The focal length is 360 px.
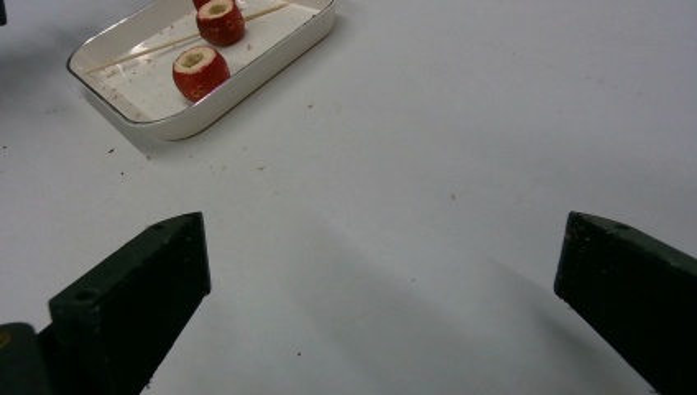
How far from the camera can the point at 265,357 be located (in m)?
0.114

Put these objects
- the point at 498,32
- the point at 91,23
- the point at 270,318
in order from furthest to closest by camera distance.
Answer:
1. the point at 91,23
2. the point at 498,32
3. the point at 270,318

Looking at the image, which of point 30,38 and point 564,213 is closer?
point 564,213

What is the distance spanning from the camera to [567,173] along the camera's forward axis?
13.2 cm

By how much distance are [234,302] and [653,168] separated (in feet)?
0.514

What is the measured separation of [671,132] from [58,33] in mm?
452

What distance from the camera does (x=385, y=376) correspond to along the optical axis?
0.104 meters

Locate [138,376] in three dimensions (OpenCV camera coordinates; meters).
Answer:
(-0.037, 0.032, 0.063)

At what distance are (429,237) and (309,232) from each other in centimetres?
4.6

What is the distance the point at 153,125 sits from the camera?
6.87 inches

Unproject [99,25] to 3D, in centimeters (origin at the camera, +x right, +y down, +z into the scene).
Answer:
(-22.4, -15.4, 31.9)

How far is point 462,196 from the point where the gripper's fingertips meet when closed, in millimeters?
42

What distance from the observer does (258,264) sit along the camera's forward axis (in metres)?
0.136

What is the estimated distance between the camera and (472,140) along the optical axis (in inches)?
5.94

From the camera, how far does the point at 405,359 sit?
4.16 inches

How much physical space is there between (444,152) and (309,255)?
0.230ft

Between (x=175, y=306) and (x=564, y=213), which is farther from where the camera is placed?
(x=564, y=213)

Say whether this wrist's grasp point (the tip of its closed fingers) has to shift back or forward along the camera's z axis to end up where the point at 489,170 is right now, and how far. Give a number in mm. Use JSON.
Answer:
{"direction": "forward", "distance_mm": 28}

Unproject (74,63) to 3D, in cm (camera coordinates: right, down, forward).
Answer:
(-18.4, -9.0, 23.9)

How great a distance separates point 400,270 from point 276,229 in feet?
0.173

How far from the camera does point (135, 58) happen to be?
0.257 m

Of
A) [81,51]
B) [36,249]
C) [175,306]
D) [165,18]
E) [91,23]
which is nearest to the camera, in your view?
[175,306]

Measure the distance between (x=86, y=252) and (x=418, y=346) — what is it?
0.148 m

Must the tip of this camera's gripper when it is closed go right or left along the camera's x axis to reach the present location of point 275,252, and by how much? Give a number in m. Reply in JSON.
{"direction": "left", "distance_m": 0.037}

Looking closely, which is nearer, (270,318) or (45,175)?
(270,318)

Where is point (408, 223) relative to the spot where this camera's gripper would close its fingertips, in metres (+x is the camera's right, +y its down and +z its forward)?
(0.014, 0.003, 0.021)

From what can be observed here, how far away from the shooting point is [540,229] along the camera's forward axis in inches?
4.76
